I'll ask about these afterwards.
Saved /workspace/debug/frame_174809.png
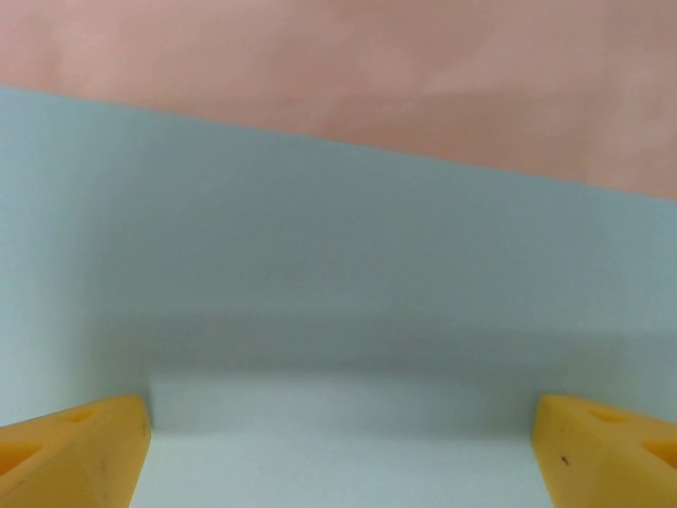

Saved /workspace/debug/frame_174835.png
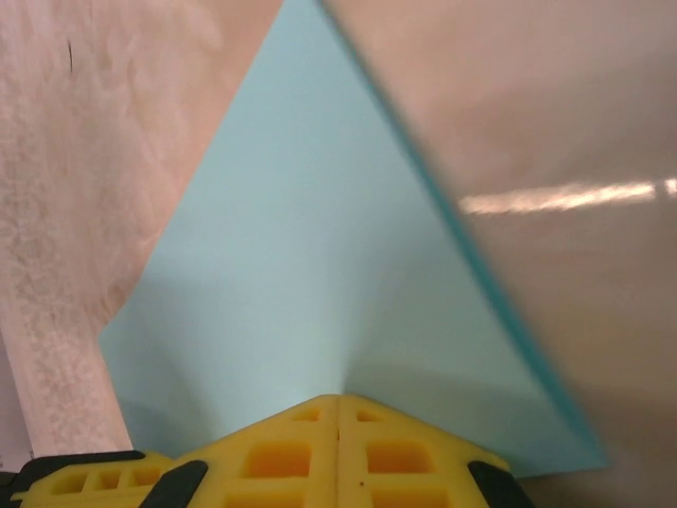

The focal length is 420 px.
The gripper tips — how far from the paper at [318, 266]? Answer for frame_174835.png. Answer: 1.3 in
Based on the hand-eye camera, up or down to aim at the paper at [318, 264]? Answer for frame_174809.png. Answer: Up
